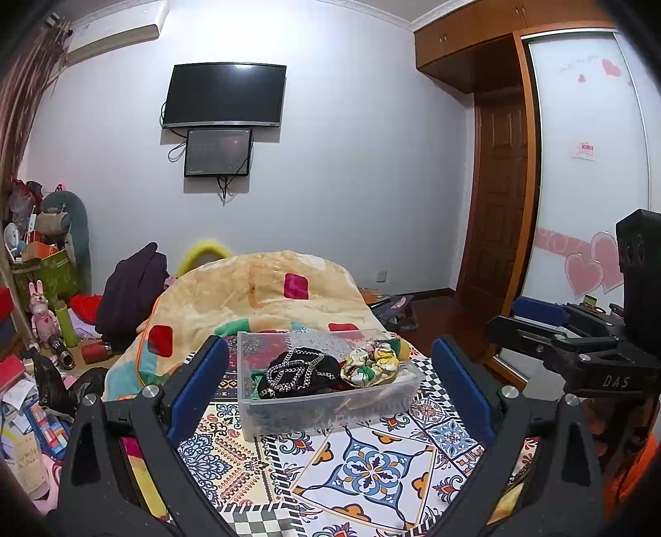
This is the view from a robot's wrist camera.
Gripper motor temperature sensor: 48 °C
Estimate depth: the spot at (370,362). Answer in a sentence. The spot at (370,362) has a depth from the camera of 333 millimeters.
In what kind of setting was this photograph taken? The photograph was taken in a lived-in room that appears to be a bedroom.
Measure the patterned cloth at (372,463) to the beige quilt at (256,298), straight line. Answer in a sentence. The distance of the patterned cloth at (372,463) from the beige quilt at (256,298) is about 609 millimeters.
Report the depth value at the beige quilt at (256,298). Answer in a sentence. The camera depth at the beige quilt at (256,298) is 763 millimeters.
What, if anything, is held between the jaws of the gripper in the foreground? Nothing; the jaws are open.
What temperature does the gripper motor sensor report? The gripper motor sensor reports a temperature of 48 °C.
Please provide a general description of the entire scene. A clear plastic bin holding bunched fabric items rests on a colourful tile-patterned cloth, with a cream-coloured blanket heaped behind it. Two dark screens hang on the pale wall, and an air conditioner is mounted at the upper left. Assorted belongings are piled on the left, while a wooden door and a white panel decorated with pink hearts stand on the right.
